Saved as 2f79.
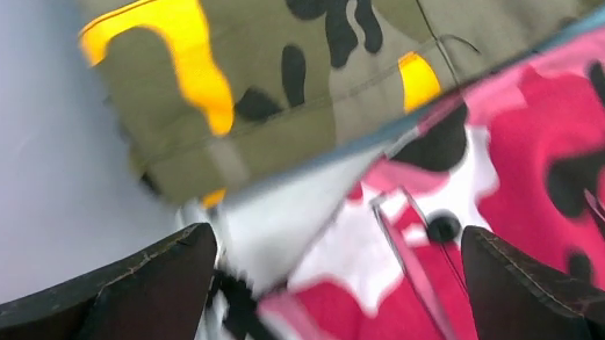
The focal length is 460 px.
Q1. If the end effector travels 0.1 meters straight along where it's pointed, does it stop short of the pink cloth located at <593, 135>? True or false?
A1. False

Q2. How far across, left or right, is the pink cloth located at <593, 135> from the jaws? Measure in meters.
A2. Right 0.125 meters

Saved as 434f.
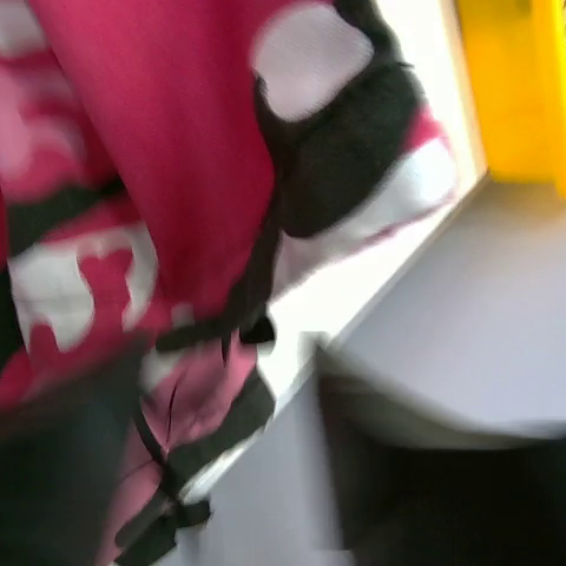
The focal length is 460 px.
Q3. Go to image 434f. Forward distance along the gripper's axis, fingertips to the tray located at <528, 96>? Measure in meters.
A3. 0.204 meters

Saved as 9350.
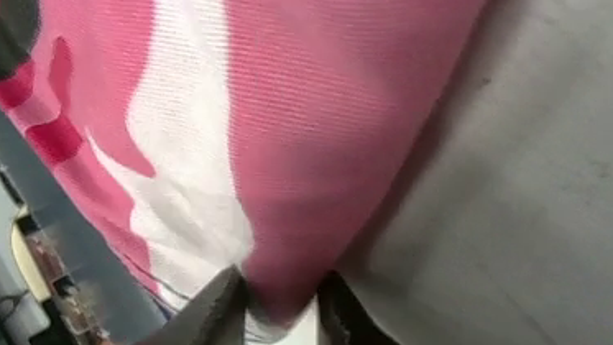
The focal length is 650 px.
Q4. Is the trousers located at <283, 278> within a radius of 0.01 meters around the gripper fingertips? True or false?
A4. False

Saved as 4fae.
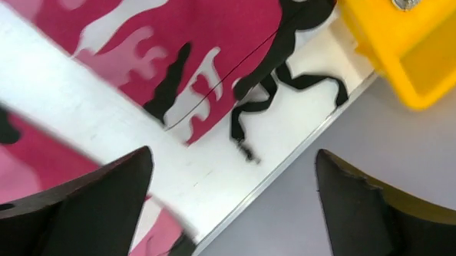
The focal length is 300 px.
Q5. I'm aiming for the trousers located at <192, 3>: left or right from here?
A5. Left

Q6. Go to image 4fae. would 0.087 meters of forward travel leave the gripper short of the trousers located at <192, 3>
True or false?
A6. True

